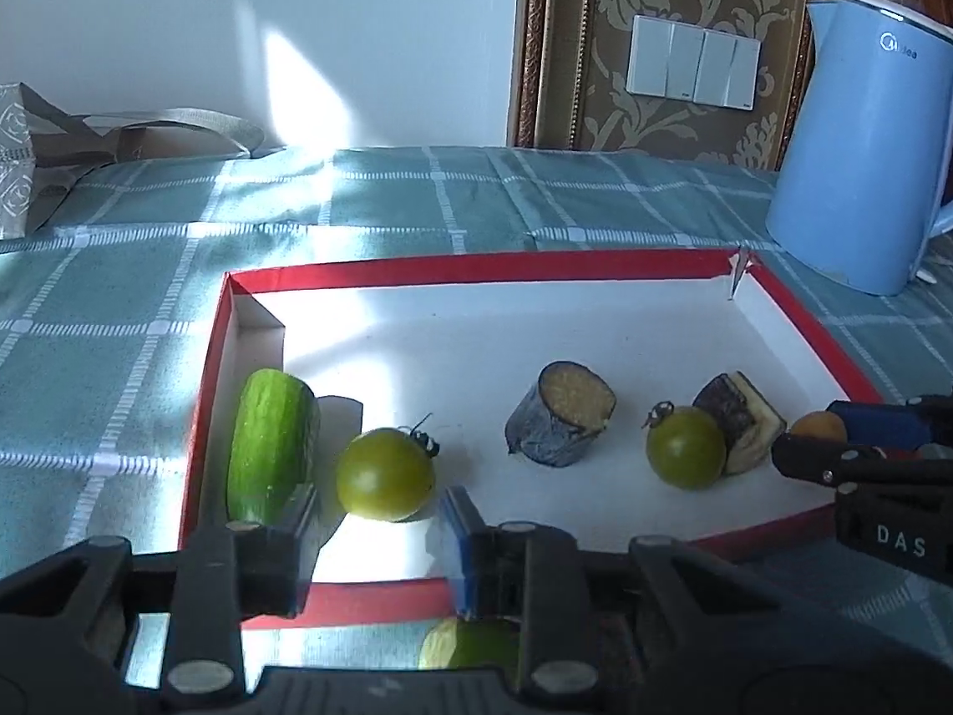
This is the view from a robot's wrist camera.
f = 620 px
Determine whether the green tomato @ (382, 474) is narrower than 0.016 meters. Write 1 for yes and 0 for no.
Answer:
0
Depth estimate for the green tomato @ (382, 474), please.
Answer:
21.2 centimeters
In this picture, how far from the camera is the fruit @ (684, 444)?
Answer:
22.4 centimeters
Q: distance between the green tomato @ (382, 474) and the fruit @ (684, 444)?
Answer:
12.0 centimeters
